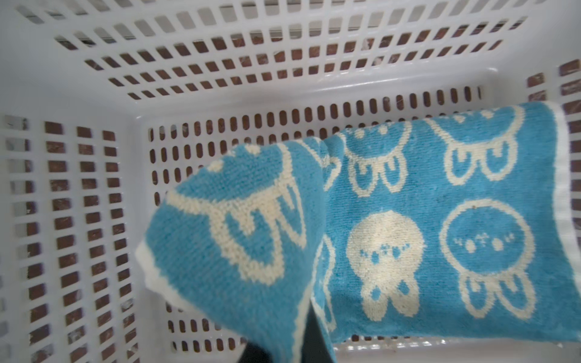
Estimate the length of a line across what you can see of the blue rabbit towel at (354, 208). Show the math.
True span ≈ 12.7 cm
Edges: (348, 128), (364, 334)
Span in the image = √((364 - 348)² + (334 - 128)²) = 207 px
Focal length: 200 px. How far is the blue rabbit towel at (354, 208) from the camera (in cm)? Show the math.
Depth = focal length × true span / span in the image = 200 × 12.7 / 207 = 12.3 cm
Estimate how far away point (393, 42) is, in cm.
12.2
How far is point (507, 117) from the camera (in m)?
0.122
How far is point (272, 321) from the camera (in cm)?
6.1
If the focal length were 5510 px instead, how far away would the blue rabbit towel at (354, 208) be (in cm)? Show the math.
Depth = focal length × true span / span in the image = 5510 × 12.7 / 207 = 338.1 cm
